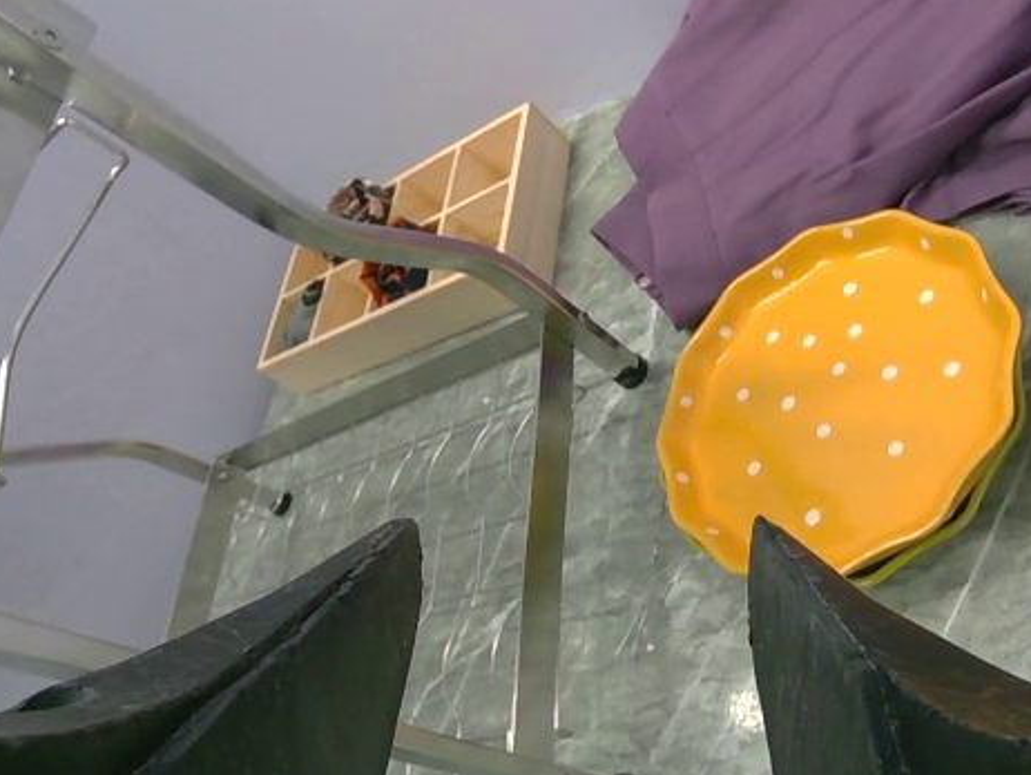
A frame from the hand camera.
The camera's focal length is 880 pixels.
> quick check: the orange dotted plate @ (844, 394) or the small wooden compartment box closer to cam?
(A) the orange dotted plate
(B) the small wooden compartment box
(A) the orange dotted plate
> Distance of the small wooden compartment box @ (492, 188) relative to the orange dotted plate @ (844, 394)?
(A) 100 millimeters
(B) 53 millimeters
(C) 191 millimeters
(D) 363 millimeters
(D) 363 millimeters
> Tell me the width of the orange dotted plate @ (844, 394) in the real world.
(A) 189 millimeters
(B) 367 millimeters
(A) 189 millimeters
